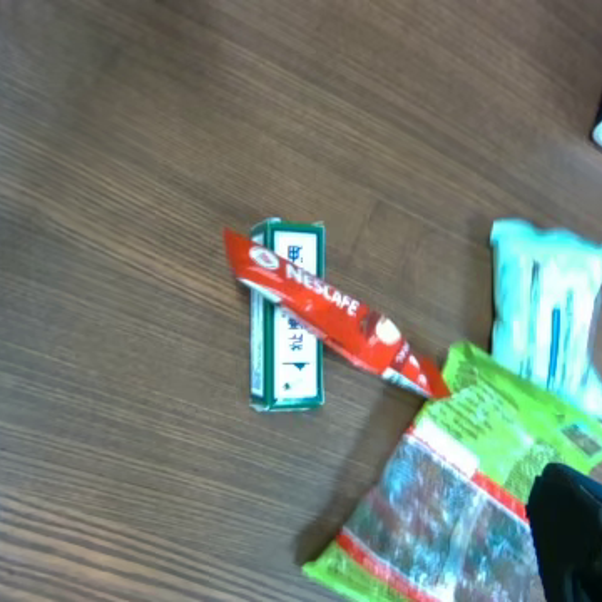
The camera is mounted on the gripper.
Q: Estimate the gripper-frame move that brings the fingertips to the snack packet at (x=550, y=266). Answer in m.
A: right 0.180, down 0.057, forward 0.244
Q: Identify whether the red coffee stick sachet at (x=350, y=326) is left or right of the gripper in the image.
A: right
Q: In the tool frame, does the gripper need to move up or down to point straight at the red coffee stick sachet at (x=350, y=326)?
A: down
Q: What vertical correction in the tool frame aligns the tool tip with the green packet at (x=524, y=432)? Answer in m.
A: down 0.139
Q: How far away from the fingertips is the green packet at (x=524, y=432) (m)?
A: 0.279
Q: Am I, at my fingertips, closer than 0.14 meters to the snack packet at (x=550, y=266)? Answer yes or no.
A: No.
